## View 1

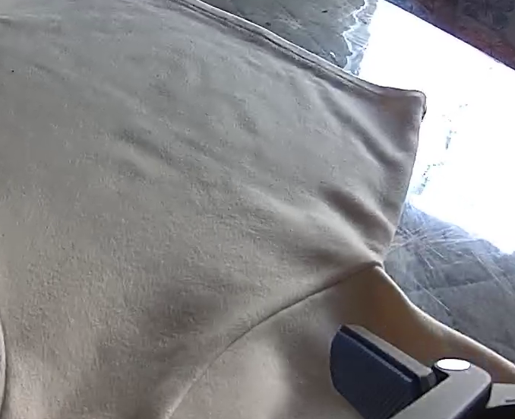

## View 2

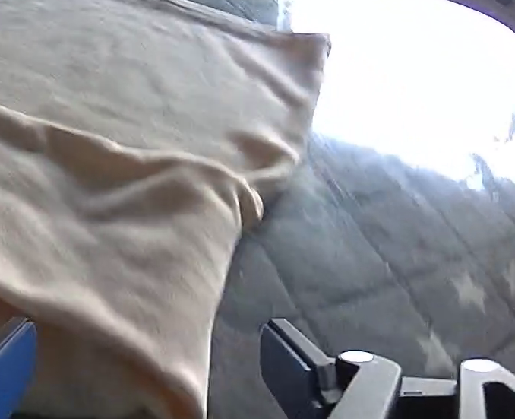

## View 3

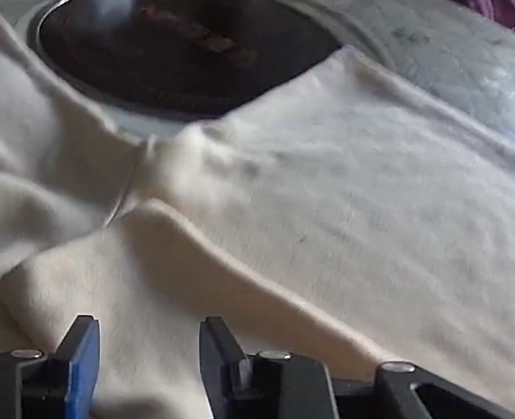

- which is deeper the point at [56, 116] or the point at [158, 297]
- the point at [56, 116]
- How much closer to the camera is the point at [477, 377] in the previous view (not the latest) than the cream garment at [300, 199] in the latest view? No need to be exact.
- 168 mm
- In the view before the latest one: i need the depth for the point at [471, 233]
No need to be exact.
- 293 mm
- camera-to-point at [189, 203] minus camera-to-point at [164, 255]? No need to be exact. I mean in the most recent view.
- 40 mm
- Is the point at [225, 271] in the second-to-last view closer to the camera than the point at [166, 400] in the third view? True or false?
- false
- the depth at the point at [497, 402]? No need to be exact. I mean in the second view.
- 88 mm
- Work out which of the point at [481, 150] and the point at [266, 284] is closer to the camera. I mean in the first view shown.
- the point at [266, 284]
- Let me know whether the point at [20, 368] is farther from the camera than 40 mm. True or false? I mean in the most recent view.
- true
